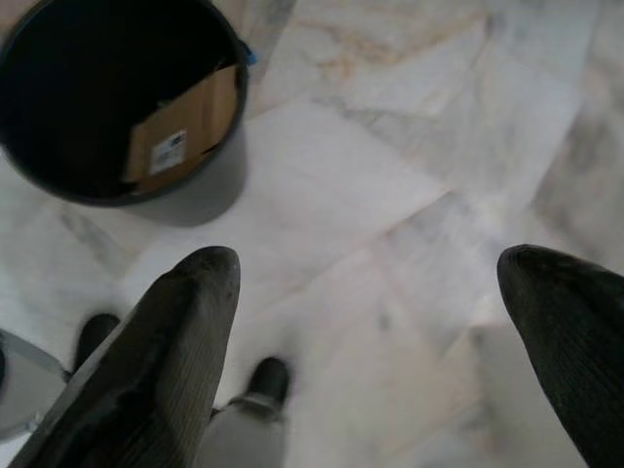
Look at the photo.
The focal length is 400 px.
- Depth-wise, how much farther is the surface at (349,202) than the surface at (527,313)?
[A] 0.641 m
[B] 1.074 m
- A
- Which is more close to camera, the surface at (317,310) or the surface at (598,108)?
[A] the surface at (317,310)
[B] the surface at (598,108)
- A
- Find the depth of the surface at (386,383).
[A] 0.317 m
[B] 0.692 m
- B
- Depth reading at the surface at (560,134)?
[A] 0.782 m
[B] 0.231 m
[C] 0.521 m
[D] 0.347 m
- A
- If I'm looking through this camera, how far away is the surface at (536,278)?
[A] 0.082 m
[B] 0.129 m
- A
